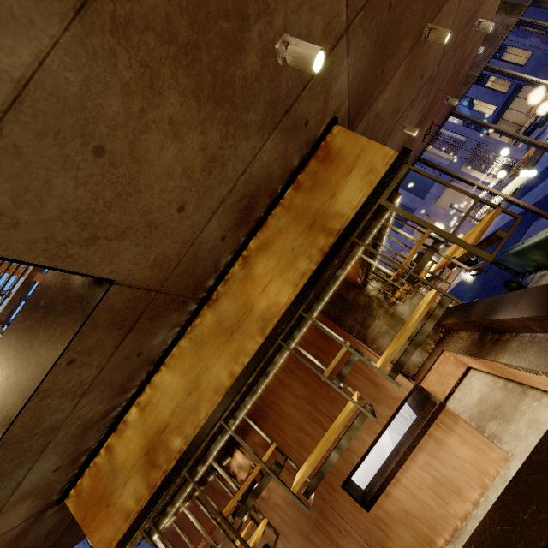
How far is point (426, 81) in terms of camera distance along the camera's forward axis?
5.41 m

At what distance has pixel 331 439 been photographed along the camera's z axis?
108 inches

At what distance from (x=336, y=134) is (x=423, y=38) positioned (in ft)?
7.73

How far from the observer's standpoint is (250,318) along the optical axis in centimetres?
312

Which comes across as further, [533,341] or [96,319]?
[533,341]

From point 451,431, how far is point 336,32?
577 centimetres

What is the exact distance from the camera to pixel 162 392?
3.24m

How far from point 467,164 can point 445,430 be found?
3345 centimetres

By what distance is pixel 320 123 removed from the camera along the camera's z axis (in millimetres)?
3121

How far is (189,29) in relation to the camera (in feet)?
4.85

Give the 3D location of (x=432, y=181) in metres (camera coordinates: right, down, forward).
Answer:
(15.94, -9.24, 27.50)

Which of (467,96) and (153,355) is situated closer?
(153,355)

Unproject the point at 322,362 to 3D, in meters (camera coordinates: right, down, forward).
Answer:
(0.94, 1.73, 5.34)

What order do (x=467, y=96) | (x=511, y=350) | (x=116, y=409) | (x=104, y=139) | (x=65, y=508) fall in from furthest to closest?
(x=467, y=96) > (x=511, y=350) > (x=65, y=508) > (x=116, y=409) > (x=104, y=139)

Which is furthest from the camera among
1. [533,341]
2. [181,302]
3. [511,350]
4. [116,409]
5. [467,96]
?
[467,96]

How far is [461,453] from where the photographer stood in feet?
14.7

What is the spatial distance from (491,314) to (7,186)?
21.7ft

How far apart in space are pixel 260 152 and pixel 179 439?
3.18 m

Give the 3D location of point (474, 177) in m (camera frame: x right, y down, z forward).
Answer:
(18.17, -8.72, 24.80)

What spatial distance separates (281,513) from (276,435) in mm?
1299

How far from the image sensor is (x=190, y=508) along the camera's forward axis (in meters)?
5.48

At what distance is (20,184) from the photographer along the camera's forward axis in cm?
128

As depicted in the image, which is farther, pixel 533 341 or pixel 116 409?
pixel 533 341
